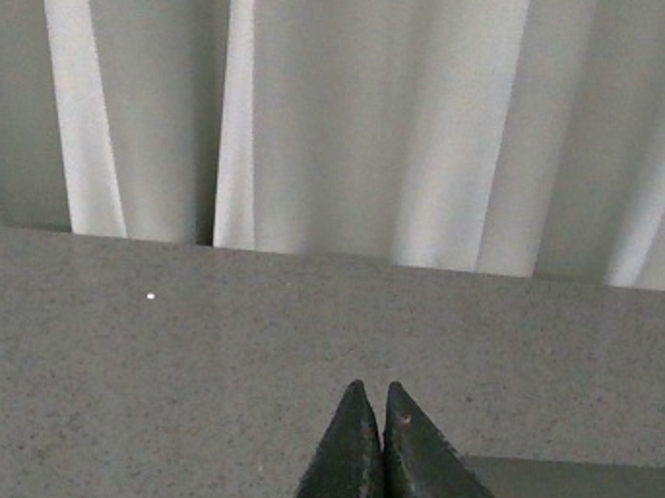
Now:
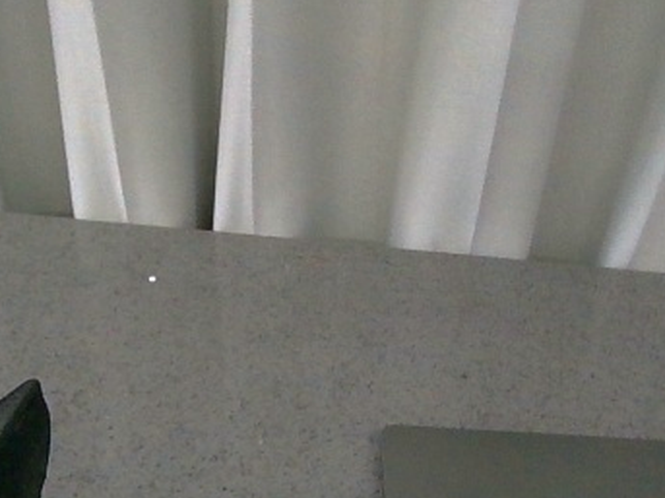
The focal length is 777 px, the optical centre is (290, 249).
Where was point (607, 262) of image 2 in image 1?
[614, 281]
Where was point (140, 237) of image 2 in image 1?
[139, 253]
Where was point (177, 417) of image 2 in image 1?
[175, 441]
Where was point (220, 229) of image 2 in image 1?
[220, 245]
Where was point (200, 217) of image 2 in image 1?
[200, 233]
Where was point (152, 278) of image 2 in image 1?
[150, 295]
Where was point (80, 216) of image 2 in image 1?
[78, 230]
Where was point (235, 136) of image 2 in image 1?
[236, 151]
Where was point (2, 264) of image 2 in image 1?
out of view
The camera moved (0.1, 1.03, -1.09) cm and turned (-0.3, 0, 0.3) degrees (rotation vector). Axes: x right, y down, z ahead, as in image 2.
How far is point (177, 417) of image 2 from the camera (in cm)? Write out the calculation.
In image 1: (175, 441)
Lens distortion: small
With the camera's turn undone = (175, 441) rotated by (0.3, 0, -0.3) degrees = (176, 437)
Disparity in y = 437 − 417 = 20 px
Pixels from centre = 437 − 249 = 188 px
Depth = (focal length × move down − pixels from centre × move ahead) ÷ disparity = (777 × 1.03 − 188 × (-1.09)) ÷ 20 = (800.31 − (-204.92)) ÷ 20 = 1005.23 ÷ 20 = 50.3 cm
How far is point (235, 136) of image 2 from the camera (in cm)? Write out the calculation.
In image 1: (236, 151)
Lens distortion: small
With the camera's turn undone = (236, 151) rotated by (0.3, 0, -0.3) degrees = (235, 147)
Disparity in y = 147 − 136 = 11 px
Pixels from centre = 147 − 249 = -102 px
Depth = (focal length × move down − pixels from centre × move ahead) ÷ disparity = (777 × 1.03 − (-102) × (-1.09)) ÷ 11 = (800.31 − 111.18) ÷ 11 = 689.13 ÷ 11 = 62.6 cm
